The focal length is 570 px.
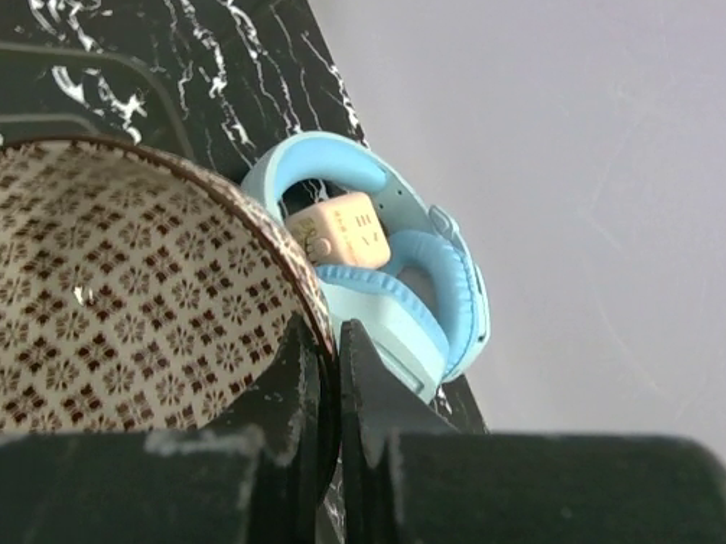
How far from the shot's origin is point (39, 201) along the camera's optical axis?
0.148 m

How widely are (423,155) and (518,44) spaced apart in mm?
135

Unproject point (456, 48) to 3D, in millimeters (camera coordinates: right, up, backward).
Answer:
(87, 209, -524)

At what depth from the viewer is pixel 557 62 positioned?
0.486 metres

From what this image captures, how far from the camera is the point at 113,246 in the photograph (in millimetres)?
162

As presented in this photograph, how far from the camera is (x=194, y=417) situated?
170mm

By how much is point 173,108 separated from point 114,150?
0.262 metres

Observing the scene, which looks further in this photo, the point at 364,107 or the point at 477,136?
the point at 364,107

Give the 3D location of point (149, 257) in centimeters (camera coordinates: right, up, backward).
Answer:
(-6.3, 0.4, -16.3)

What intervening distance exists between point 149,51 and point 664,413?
0.528m

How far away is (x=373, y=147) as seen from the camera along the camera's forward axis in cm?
59.4

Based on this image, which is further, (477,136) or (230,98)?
(477,136)

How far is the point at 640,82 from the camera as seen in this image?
461 millimetres

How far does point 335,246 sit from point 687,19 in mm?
324

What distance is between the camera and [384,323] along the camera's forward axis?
0.328 metres

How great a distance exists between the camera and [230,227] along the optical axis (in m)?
0.151

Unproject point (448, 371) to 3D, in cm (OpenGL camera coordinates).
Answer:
(6.0, -7.0, -40.6)

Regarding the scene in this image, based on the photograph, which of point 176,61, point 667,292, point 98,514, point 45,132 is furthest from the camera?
point 667,292

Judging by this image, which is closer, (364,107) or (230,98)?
(230,98)

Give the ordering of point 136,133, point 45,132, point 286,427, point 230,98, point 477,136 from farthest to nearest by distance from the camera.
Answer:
point 477,136
point 230,98
point 136,133
point 45,132
point 286,427

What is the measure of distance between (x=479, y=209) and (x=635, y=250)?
0.143 meters

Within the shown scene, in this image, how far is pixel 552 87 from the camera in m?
0.495

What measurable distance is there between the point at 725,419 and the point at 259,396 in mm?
543
